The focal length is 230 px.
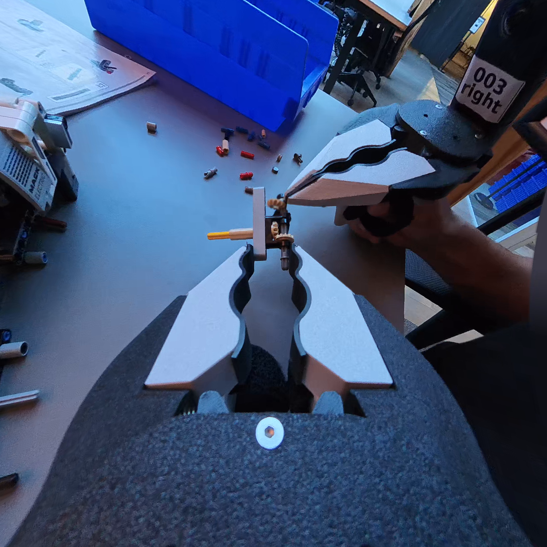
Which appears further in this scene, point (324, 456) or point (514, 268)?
point (514, 268)

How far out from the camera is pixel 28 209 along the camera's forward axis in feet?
0.419

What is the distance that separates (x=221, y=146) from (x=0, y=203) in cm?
20.3

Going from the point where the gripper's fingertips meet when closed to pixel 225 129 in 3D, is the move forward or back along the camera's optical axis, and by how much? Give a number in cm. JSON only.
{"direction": "forward", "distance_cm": 12.5}

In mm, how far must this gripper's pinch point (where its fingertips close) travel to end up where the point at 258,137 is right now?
223

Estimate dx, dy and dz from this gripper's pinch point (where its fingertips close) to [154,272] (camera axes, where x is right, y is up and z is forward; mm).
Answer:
(-86, -13, 14)

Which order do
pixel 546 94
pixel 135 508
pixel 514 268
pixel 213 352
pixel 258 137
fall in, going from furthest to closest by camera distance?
pixel 546 94 > pixel 258 137 > pixel 514 268 > pixel 213 352 > pixel 135 508

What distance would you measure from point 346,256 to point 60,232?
9.54 inches

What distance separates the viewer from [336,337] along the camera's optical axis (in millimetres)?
77

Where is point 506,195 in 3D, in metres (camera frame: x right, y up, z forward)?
(2.635, 0.888, 2.597)

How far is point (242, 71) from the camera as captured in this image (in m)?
0.275

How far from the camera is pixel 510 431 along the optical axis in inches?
6.79

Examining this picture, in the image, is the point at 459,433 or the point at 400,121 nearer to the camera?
the point at 459,433

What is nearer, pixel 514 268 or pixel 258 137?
pixel 514 268

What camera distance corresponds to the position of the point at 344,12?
259.8 cm

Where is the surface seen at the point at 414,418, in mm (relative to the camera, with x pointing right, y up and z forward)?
(34, -35, 56)

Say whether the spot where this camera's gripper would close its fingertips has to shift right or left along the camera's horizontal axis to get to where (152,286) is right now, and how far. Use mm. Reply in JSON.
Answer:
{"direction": "left", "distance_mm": 85}

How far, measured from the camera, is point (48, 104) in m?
0.203

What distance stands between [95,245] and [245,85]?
0.264m

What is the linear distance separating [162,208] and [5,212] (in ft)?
0.299

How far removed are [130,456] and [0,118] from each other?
16.9 centimetres

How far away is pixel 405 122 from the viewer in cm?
17.2

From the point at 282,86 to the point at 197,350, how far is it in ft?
1.046

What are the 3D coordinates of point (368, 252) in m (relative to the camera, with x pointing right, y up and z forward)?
(0.108, 0.024, 0.262)

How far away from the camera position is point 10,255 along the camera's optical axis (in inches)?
4.47

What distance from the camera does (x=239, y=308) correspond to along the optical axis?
104mm

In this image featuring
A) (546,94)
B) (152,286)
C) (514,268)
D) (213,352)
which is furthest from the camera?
(546,94)
